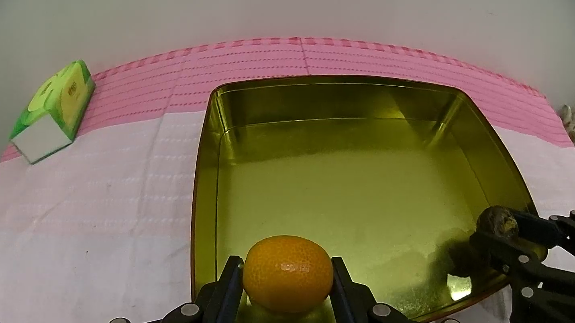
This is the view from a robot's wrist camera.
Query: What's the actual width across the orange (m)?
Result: 0.039 metres
